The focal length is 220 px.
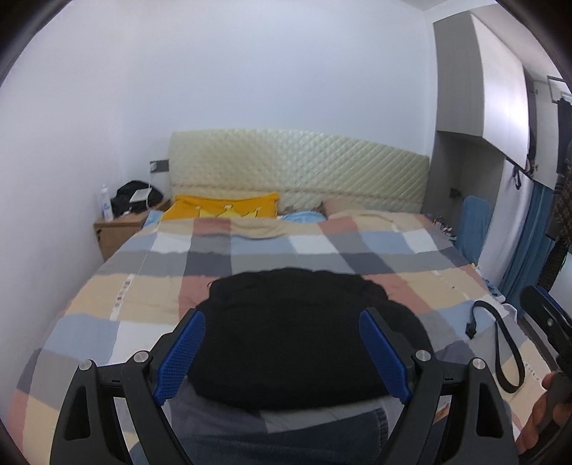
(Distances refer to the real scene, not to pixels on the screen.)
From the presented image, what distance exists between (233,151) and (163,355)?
127.9cm

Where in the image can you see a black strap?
(516, 348)

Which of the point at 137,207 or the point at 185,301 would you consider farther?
the point at 137,207

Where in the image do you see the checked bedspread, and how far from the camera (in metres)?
(143, 304), 0.536 metres

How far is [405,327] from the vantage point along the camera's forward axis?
394 millimetres

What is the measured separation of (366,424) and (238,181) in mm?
1266

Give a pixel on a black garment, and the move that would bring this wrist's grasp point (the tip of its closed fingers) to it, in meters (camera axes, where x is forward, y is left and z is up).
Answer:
[286,328], offset (0.223, -0.005, -0.096)

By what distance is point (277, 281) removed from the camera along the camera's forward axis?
0.48 metres

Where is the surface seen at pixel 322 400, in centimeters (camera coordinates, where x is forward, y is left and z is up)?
(31.3, -6.8, -26.0)

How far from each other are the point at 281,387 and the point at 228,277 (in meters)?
0.32

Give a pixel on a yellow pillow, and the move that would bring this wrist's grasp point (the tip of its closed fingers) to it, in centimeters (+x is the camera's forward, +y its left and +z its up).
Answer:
[224, 207], offset (98.7, 30.7, 25.9)

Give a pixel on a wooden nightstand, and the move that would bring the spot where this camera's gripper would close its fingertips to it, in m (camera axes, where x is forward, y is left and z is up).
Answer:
(118, 231), offset (0.885, 0.952, 0.141)

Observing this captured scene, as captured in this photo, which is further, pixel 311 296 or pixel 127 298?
pixel 127 298

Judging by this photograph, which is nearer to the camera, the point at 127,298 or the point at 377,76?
the point at 127,298

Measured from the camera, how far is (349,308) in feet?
1.33

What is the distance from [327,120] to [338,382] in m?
1.35

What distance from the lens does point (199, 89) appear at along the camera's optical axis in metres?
1.04

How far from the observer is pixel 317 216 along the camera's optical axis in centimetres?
122.0

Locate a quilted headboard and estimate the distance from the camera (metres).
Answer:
(297,172), 1.241 metres

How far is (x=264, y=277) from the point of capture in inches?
19.69

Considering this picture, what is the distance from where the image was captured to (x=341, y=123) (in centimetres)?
118.4

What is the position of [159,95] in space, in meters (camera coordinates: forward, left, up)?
(1.019, 0.821, 1.027)

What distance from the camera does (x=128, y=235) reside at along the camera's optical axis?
1.03m
